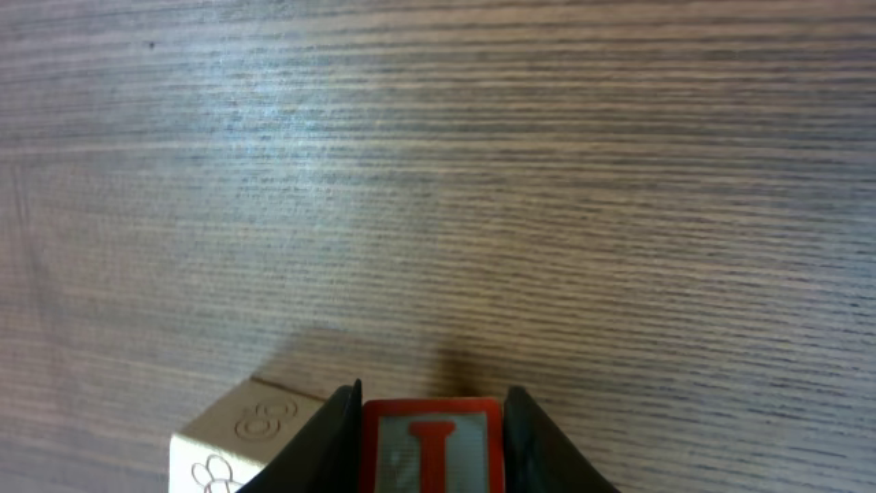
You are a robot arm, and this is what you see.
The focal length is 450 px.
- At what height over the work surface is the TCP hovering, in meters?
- The fingertips are 0.025 m off the work surface.
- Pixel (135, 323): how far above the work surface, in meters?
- Measured up from the work surface, pixel (135, 323) is at 0.000 m.
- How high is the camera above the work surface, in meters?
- The lens's height over the work surface is 0.111 m.
